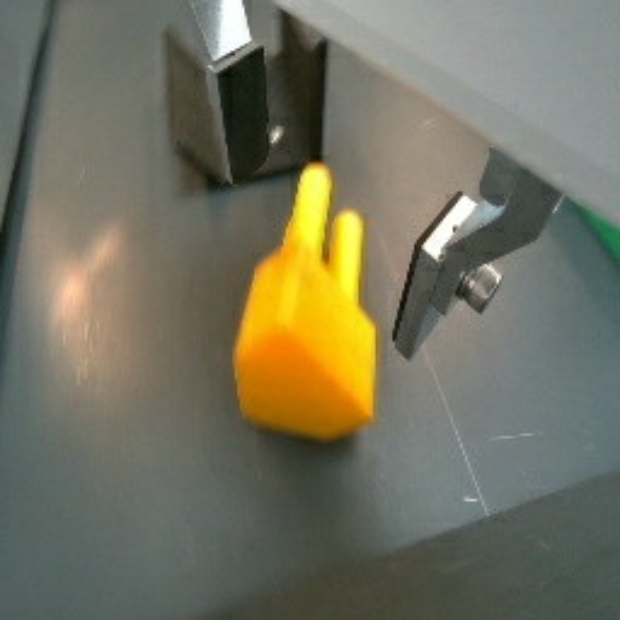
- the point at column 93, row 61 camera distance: 35 centimetres
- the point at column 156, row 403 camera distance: 21 centimetres
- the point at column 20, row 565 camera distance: 17 centimetres
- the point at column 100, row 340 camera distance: 22 centimetres
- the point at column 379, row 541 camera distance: 18 centimetres
